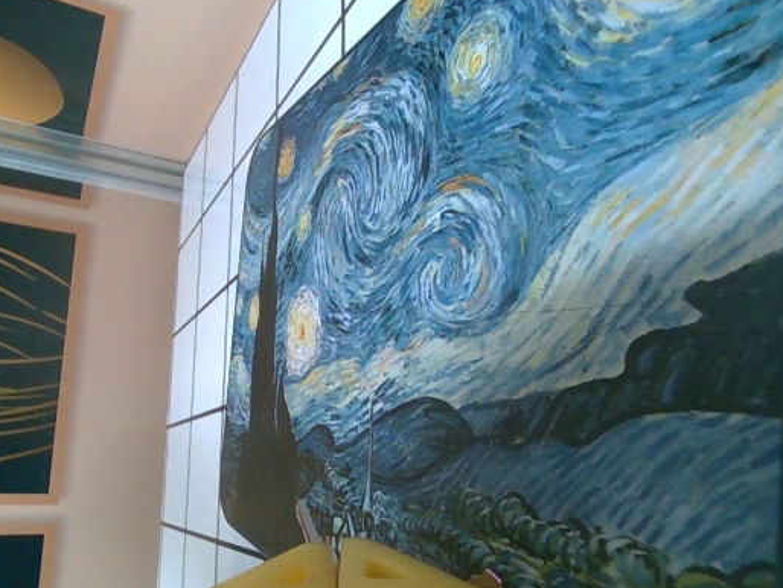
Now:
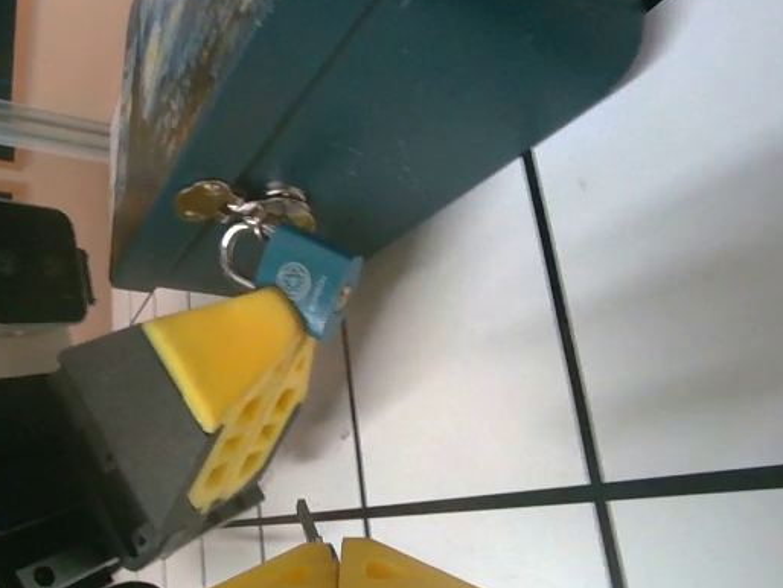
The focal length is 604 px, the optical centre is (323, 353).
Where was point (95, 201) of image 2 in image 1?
[163, 243]
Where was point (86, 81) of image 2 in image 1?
[163, 123]
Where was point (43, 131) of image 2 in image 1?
[113, 168]
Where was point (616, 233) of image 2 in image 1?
out of view
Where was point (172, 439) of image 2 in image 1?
out of view
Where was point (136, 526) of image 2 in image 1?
out of view
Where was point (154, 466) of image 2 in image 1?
out of view
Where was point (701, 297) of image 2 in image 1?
out of view
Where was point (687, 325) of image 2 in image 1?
out of view
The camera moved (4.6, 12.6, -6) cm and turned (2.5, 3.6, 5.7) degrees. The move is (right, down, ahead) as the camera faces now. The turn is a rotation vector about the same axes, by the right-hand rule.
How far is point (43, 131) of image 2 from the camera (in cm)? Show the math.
Same point in image 1: (113, 168)
Lens distortion: small
Corrected for the turn = (113, 168) rotated by (-2.5, -3.6, -5.7) degrees = (56, 216)
Shift in y = 216 - 131 = 85 px
Pixels from centre = 216 - 353 = -137 px
Depth = (focal length · move down - pixels from centre · move ahead) / shift = (604 · 12.6 - (-137) · (-6)) / 85 = (7610.4 - 822) / 85 = 6788.4 / 85 = 79.9 cm
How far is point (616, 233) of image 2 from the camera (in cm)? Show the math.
Same point in image 1: out of view, so can't triangulate
Depth ≈ 13.2 cm
